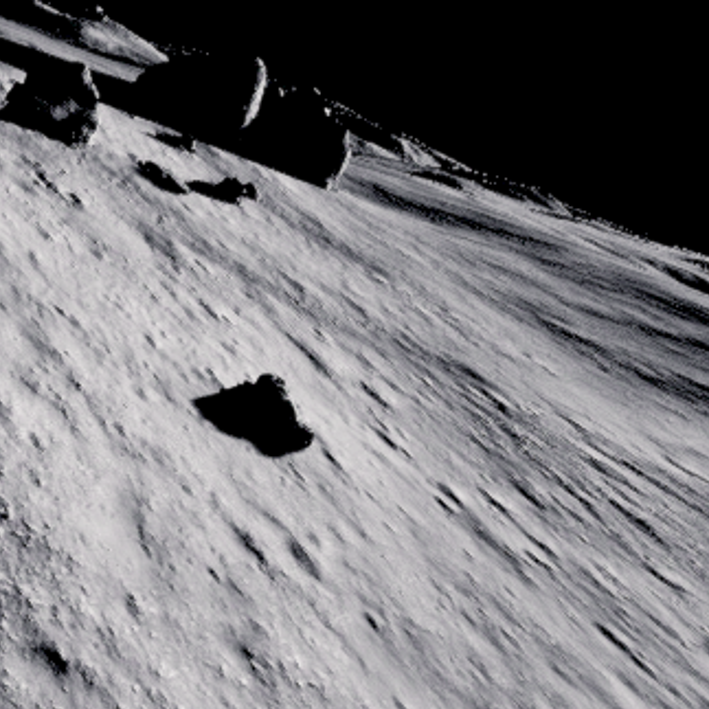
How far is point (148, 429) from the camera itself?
485 inches

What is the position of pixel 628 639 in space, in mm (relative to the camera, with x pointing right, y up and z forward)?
(5266, -5473, 16548)

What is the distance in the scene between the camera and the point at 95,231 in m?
19.1

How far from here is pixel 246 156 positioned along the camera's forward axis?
4903 centimetres

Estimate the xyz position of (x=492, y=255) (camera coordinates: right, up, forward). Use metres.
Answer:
(13.20, 10.18, 71.92)

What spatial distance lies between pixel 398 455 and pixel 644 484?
1310 cm

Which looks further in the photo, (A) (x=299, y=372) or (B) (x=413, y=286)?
(B) (x=413, y=286)

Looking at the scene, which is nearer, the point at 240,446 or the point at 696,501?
the point at 240,446

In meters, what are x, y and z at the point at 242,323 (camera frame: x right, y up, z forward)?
(-3.25, 0.93, 19.97)

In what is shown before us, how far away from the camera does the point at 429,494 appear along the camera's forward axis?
1729 cm

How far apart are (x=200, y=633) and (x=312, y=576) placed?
280 centimetres

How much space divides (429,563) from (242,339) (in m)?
7.45

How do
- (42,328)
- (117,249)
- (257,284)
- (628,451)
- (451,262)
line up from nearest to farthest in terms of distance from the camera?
(42,328), (117,249), (257,284), (628,451), (451,262)

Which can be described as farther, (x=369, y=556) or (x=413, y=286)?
(x=413, y=286)

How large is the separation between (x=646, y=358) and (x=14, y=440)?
48.4 meters

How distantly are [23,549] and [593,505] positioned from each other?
715 inches

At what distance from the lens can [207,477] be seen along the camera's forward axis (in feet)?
40.1

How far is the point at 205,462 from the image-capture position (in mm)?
12581

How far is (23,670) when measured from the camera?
7.22 m

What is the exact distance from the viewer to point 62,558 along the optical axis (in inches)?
342

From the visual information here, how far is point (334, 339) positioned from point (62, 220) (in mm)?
9889

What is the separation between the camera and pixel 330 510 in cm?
1388

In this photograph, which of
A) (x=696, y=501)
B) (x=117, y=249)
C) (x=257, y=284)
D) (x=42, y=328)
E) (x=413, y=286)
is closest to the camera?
(x=42, y=328)
